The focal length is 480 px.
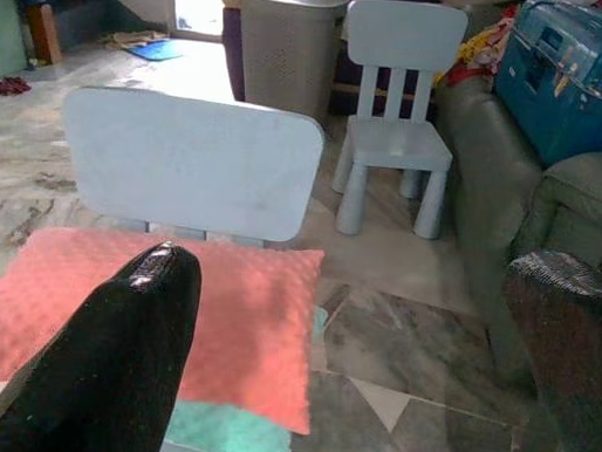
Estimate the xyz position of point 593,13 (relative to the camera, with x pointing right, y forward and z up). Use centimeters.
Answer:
(65.7, 106.3, 47.7)

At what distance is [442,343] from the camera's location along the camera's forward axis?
1155 mm

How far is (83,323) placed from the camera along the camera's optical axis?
7.0cm

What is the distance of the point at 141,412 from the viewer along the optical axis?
73mm

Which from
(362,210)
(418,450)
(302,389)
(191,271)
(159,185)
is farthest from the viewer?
(362,210)

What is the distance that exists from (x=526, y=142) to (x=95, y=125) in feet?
3.006

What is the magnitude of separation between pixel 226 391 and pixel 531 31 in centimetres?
113.2

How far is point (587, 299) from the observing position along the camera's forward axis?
75 mm

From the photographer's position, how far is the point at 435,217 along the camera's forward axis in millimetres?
1457

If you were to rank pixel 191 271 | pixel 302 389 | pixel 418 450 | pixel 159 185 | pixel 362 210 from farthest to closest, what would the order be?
pixel 362 210 > pixel 418 450 > pixel 159 185 > pixel 302 389 > pixel 191 271

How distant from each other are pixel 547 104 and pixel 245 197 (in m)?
0.724

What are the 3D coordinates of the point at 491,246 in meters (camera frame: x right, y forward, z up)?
(0.414, 1.026, -0.045)

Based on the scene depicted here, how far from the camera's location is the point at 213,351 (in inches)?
21.81

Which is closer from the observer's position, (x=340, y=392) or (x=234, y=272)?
(x=234, y=272)

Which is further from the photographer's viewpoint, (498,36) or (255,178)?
(498,36)

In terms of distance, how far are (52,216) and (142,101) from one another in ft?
3.267

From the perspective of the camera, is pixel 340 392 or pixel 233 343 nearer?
pixel 233 343

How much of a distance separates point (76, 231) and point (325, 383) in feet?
2.007

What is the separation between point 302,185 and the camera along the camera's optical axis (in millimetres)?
670

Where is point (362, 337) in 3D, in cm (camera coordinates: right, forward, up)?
(15.1, 115.8, -27.2)

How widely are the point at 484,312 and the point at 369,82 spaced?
787mm

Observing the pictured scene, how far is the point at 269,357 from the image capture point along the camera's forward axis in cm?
56.0

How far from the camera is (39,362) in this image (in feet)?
0.209
